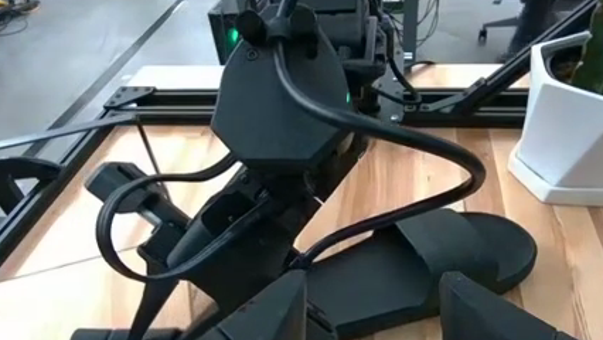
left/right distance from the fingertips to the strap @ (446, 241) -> Right 8.2 centimeters
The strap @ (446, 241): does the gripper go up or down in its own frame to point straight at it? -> Down
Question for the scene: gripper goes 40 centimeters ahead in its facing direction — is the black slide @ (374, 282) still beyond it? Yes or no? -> No
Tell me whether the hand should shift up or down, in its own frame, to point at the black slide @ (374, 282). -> Down
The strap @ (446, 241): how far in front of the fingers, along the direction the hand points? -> 27.0 centimeters
